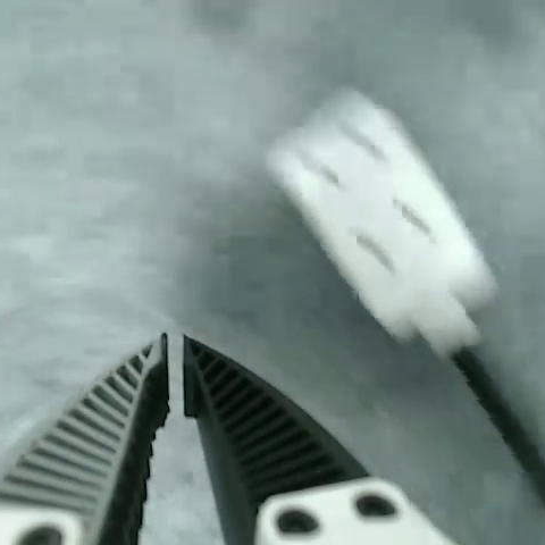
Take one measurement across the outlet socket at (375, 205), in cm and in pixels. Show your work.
Physical span ≈ 6.7 cm
Edges: (313, 115), (470, 344)
Span in pixels = sqrt((470 - 313)^2 + (344 - 115)^2) = 278 px
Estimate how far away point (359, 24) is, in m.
0.12
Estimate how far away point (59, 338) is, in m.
0.15
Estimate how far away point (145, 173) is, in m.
0.14
